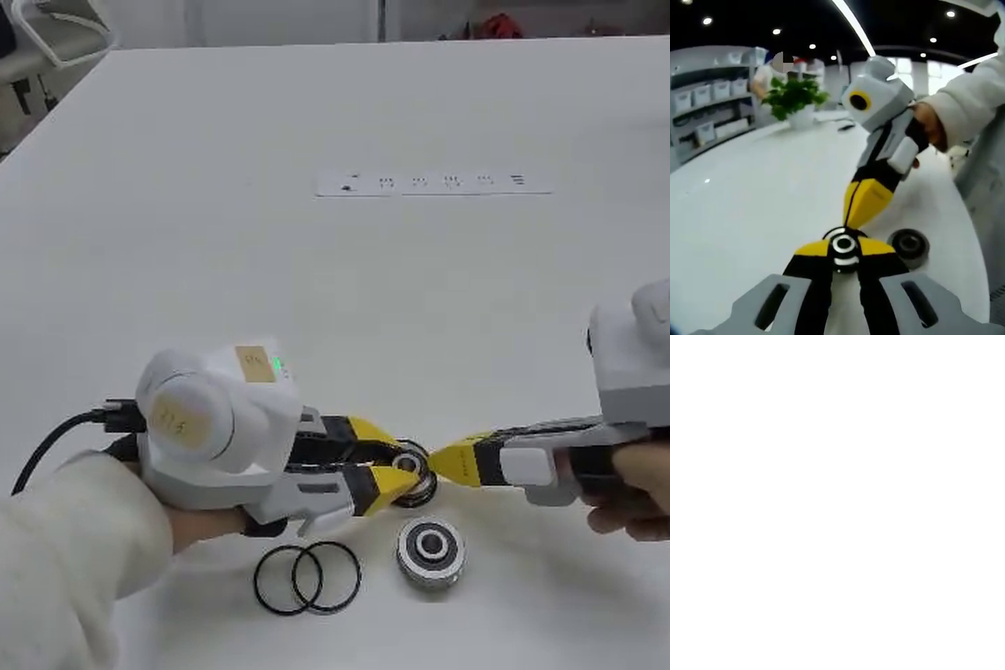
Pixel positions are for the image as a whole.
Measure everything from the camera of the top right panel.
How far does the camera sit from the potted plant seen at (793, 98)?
about 65.7 cm
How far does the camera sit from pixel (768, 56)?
about 242.8 cm
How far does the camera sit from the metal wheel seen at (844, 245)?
about 11.6 cm
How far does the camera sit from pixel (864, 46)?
about 355.7 cm
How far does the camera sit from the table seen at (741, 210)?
about 19.3 cm
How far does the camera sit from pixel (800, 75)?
about 292.9 cm
